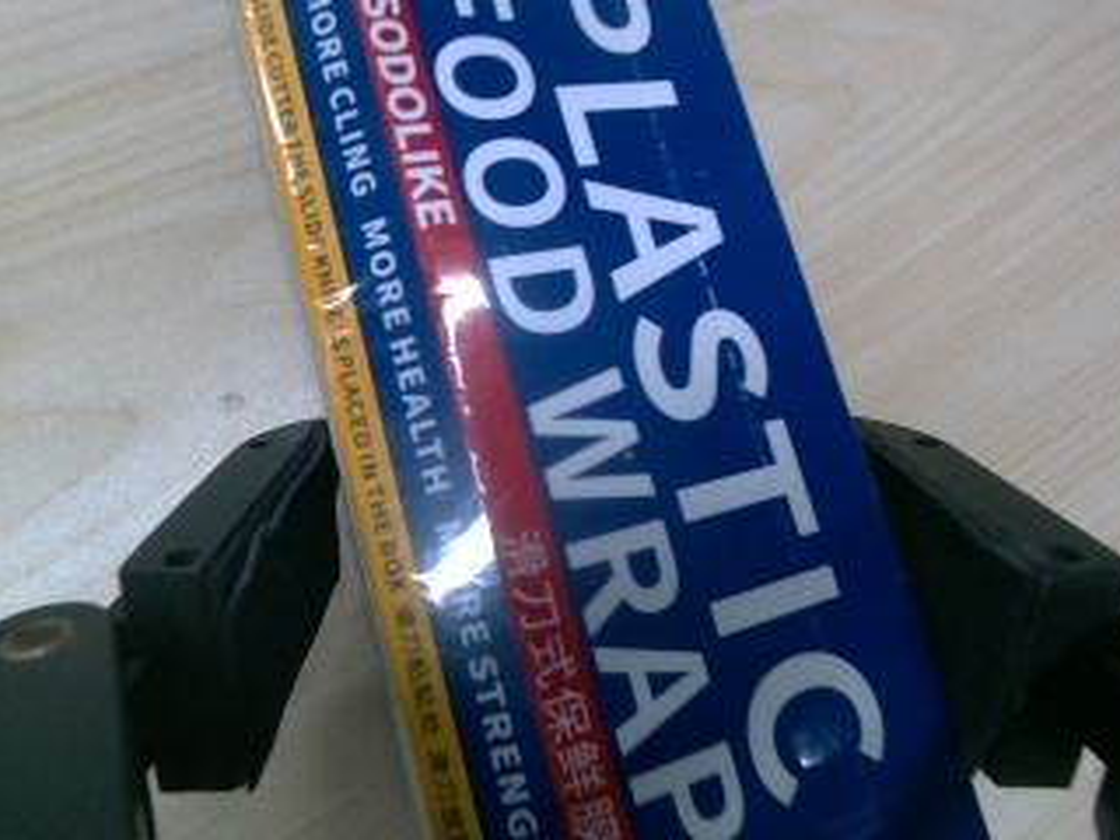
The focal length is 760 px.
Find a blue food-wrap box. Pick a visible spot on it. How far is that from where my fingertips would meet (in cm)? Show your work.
Where the fingertips would meet: at (576, 470), depth ≈ 11.4 cm
Blue food-wrap box: at (663, 677), depth ≈ 6.6 cm
Ahead = object depth - fingertip depth = 6.6 - 11.4 = -4.8 cm
Right of the fingertips ≈ 0.4 cm
Down from the fingertips ≈ 1.5 cm
Distance = √(ahead² + right² + down²) = √((-4.8)² + 0.4² + 1.5²) = 5.0 cm
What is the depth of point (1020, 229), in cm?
15.0
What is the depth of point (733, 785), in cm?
6.5
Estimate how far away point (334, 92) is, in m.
0.071
